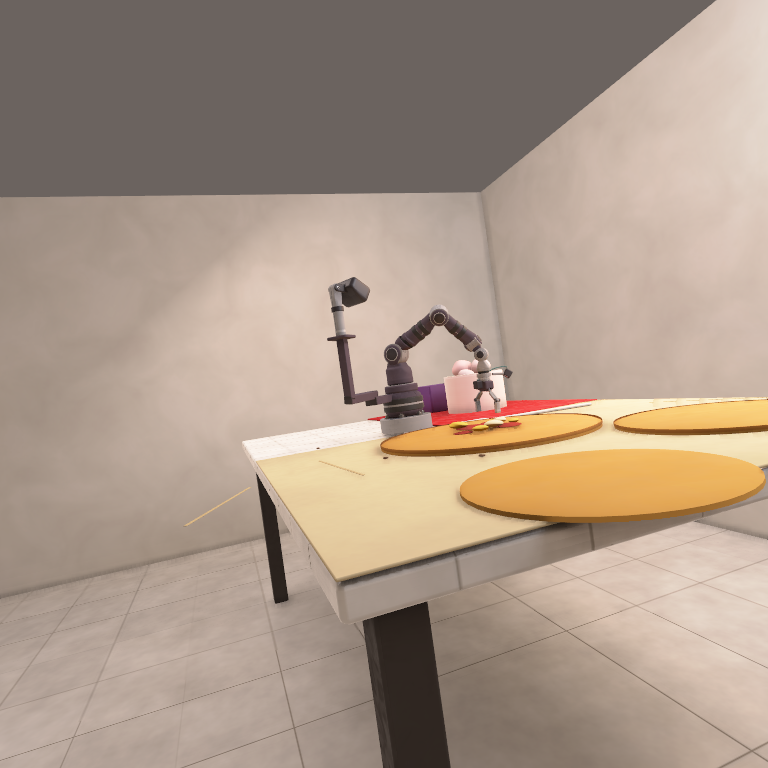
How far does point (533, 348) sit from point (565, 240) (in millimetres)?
772

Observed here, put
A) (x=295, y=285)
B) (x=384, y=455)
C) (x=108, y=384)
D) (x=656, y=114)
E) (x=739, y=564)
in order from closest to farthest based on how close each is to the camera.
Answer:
(x=384, y=455)
(x=739, y=564)
(x=656, y=114)
(x=108, y=384)
(x=295, y=285)

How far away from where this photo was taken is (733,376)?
216.2cm

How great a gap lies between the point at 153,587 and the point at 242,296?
1.783 m

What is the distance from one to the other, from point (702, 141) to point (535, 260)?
4.097ft

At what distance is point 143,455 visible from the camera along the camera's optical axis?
3.015 m

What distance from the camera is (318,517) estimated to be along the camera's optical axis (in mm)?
666

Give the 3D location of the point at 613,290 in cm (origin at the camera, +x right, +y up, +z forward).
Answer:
(126.5, 51.5, 272.9)

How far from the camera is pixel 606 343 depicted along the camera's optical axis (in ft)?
9.280

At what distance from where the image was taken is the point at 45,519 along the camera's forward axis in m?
2.841

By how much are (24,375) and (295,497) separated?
2793mm

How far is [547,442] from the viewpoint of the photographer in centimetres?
99.1

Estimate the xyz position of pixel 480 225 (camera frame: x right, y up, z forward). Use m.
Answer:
(0.746, 1.225, 3.828)

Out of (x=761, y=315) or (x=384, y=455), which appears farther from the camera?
(x=761, y=315)

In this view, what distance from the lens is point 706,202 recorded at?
2.172 meters

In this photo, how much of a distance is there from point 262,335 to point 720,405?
269.7 cm

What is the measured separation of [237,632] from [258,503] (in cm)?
130.7

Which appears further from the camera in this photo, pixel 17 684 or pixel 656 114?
pixel 656 114

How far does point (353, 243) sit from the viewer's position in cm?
349.6

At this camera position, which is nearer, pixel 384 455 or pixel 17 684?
pixel 384 455

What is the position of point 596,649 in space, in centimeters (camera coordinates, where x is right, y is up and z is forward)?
(64.6, -80.7, 150.5)

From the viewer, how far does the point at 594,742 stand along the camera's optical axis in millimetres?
1147

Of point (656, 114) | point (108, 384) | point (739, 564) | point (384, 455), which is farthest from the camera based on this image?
point (108, 384)
